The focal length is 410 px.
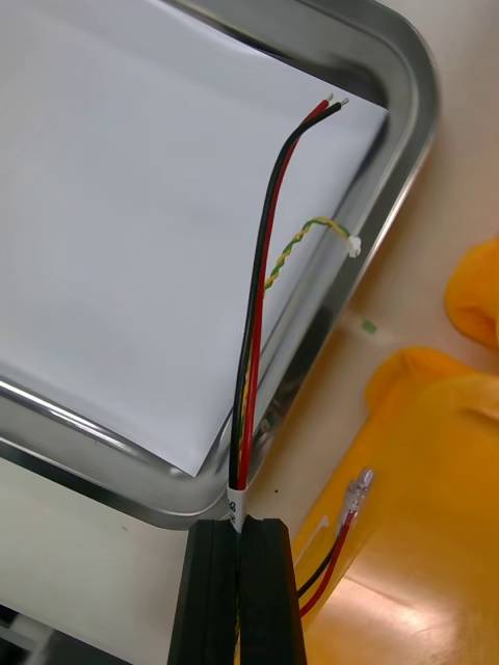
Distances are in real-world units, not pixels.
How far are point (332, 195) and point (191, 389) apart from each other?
124 millimetres

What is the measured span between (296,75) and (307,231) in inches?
2.79

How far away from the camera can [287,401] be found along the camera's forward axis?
0.196 metres

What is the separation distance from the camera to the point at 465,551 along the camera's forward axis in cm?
24.1

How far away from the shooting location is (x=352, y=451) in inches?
8.88

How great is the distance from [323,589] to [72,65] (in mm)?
273

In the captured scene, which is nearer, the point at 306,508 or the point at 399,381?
the point at 399,381

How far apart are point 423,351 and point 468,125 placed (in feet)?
0.366

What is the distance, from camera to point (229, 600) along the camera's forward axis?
0.267 feet

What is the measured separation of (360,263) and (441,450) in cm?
12.4

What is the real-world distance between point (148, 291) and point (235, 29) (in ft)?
0.426

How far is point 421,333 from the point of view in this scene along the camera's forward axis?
0.217 metres

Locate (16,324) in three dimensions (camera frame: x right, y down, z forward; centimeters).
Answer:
(-12.5, -0.4, 22.8)

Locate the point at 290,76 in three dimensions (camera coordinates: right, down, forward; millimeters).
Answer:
(23, -119, 188)

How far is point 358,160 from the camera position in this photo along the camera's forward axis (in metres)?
0.192

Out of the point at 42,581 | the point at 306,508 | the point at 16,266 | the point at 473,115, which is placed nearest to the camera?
the point at 473,115

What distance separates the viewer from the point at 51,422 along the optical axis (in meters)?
0.230

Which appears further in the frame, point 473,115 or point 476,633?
point 476,633

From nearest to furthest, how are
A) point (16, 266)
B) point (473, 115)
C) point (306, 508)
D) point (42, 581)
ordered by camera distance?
point (473, 115) → point (16, 266) → point (306, 508) → point (42, 581)

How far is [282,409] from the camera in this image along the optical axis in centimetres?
19.7

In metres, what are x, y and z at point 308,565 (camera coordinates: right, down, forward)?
(0.034, 0.119, 0.207)

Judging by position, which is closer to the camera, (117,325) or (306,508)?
(117,325)

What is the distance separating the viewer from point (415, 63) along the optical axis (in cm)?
16.0
